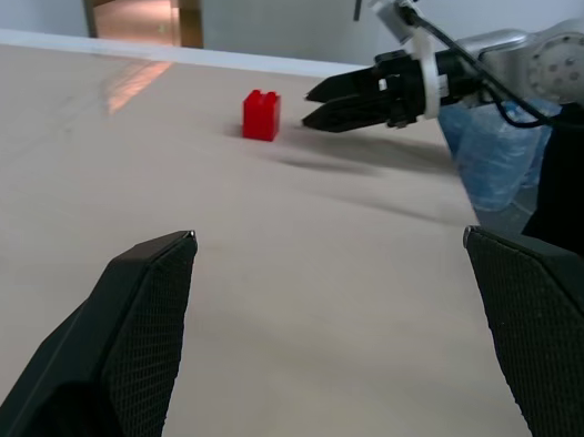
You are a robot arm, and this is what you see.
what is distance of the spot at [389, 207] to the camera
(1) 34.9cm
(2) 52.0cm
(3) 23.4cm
1
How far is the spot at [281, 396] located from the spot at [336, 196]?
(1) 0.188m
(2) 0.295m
1
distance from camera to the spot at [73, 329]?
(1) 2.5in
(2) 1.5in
1
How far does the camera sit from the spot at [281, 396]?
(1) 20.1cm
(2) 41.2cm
1
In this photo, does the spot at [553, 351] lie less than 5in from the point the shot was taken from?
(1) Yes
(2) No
1
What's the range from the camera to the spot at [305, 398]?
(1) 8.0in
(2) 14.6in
1
